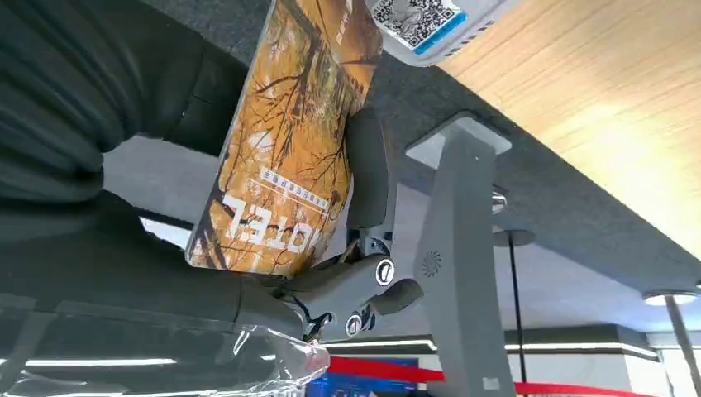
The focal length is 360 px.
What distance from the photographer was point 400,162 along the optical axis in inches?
60.98

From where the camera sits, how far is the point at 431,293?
1198 millimetres

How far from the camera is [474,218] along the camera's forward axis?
3.995 feet

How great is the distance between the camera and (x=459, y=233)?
117.3 cm

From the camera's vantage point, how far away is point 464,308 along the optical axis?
3.538ft
